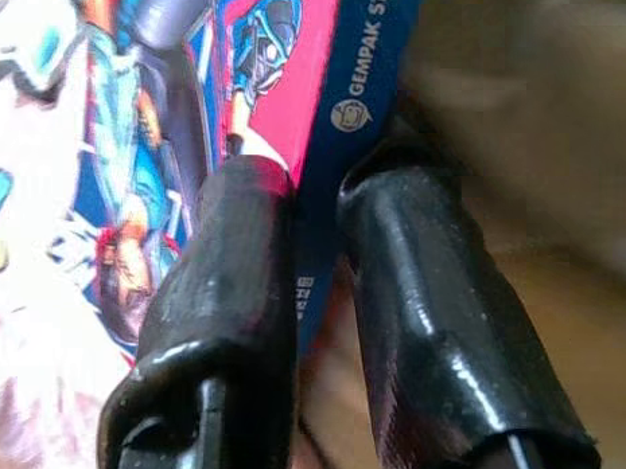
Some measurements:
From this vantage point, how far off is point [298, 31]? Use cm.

Around 8.2 centimetres

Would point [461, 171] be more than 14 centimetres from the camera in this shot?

No

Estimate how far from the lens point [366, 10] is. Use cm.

Around 7.0 centimetres

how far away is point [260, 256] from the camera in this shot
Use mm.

Around 62 millimetres

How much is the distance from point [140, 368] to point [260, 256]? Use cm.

Around 1.9 centimetres

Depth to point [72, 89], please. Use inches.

Around 9.5 inches

